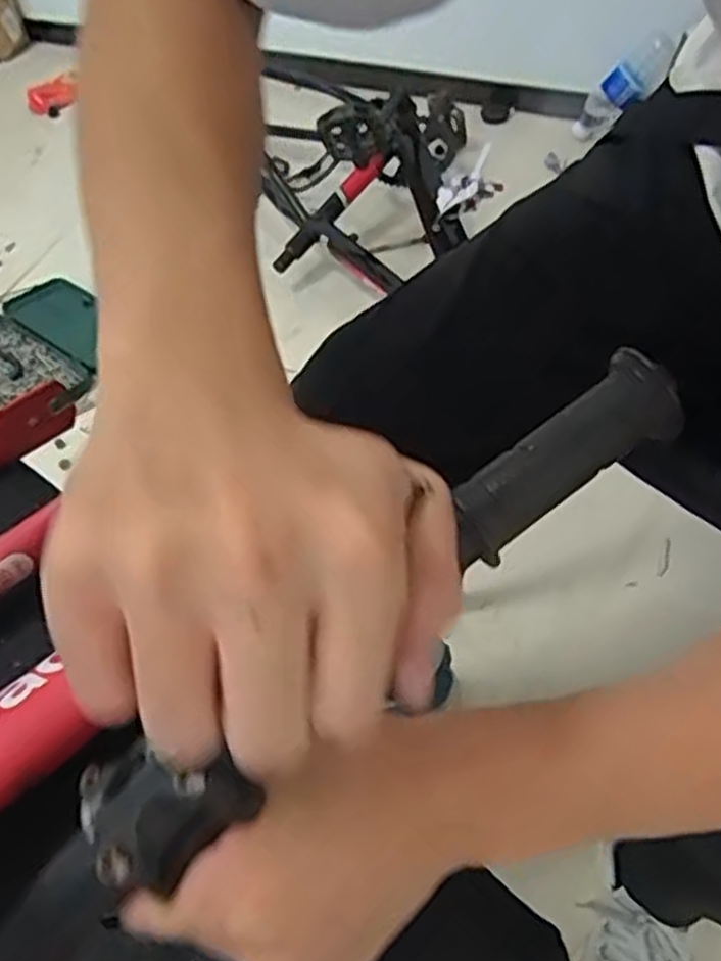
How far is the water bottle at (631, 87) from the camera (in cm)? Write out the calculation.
Edge pixels: (572, 130), (678, 39)
Physical size: about 24.6 cm
Size in pixels = sqrt((678 - 572)^2 + (130 - 39)^2) = 140 px
Focal length: about 810 px
Distance = focal length * physical size / size in pixels = 810 * 24.6 / 140 = 142.3 cm
